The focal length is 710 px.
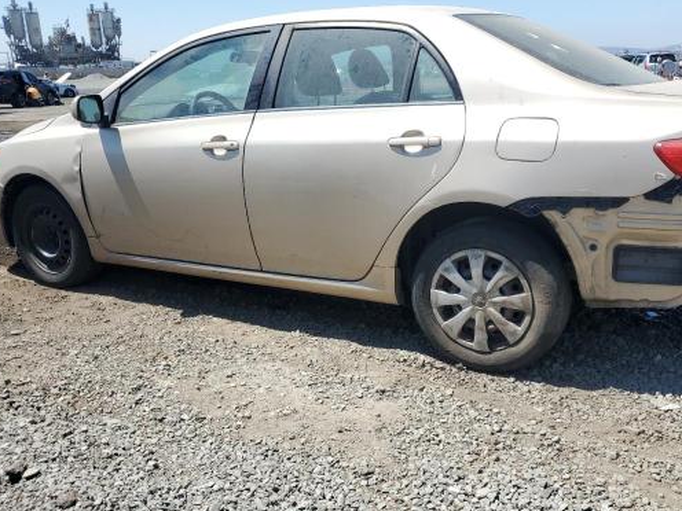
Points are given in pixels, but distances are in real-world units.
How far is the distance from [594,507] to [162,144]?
3032mm

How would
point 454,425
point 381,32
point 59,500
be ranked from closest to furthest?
point 59,500 → point 454,425 → point 381,32

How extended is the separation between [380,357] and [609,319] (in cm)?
138

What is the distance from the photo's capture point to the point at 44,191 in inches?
193

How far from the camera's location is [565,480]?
8.65 feet

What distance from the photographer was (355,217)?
144 inches

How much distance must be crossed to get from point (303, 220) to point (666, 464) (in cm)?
207

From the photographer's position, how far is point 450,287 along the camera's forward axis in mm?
3512

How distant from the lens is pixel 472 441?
2928 millimetres

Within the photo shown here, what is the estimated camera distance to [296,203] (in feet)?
12.4

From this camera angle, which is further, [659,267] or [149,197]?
[149,197]

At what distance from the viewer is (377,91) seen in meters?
3.65

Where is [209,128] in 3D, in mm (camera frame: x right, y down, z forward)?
(-748, -725, 4080)

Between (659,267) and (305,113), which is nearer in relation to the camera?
(659,267)

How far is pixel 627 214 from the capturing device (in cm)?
303

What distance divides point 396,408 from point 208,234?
1.63 m

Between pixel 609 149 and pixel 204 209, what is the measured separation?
224 cm

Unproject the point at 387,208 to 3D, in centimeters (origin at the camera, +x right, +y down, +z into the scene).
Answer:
(23, -24, 353)

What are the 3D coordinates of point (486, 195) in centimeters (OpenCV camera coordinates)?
(66, -27, 325)

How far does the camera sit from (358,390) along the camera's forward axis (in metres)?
3.44

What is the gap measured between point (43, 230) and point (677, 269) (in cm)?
406

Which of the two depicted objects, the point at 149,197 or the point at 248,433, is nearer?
the point at 248,433

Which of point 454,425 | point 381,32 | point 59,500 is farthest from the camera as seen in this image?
point 381,32
